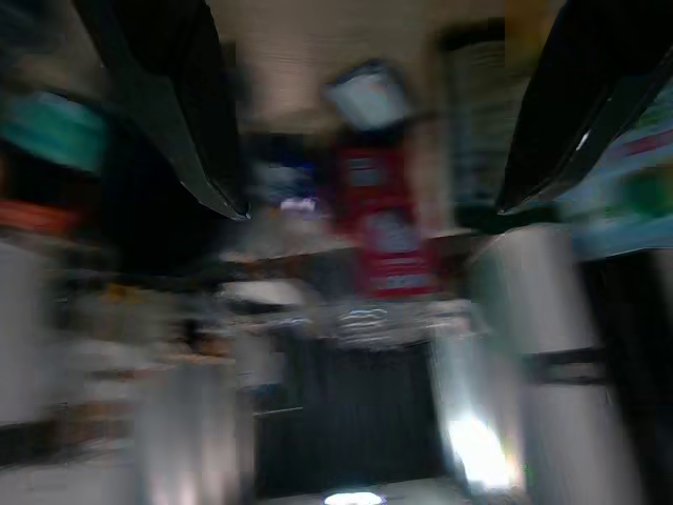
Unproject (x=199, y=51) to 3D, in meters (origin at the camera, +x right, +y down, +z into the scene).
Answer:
(-0.023, -0.033, 0.071)

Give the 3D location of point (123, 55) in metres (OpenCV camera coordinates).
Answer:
(-0.031, -0.028, 0.061)

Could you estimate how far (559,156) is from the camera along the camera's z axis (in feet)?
0.26

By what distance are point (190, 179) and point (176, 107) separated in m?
0.02

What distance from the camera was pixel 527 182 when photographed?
92 millimetres

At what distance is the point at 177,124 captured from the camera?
0.229 feet

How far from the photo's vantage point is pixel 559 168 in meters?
0.08

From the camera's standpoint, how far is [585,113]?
7.2 cm

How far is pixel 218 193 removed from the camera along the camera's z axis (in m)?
0.09

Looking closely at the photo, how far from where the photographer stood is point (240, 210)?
3.96 inches

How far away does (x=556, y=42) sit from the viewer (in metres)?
0.08

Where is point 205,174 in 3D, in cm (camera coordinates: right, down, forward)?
(-2.5, -1.4, 8.1)

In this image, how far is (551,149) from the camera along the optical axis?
0.08 metres
